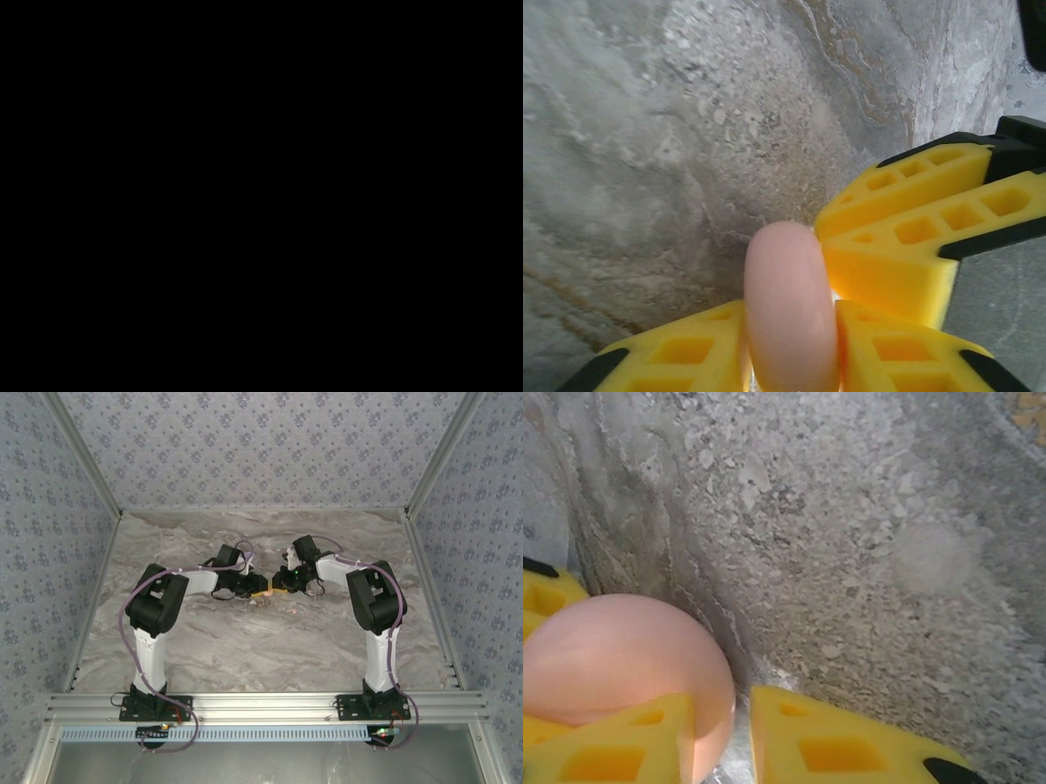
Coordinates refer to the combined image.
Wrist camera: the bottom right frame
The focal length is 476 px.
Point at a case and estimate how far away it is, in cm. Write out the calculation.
Position in the image: (611, 664)
Endpoints: (533, 631), (733, 721)
Size in pixels = √((733 − 533)² + (721 − 631)²) = 219 px
True size ≈ 4.5 cm
Distance = focal length × true size / size in pixels = 476 × 4.5 / 219 = 9.8 cm
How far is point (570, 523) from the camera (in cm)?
13.8
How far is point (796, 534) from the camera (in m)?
0.090
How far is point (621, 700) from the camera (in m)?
0.090
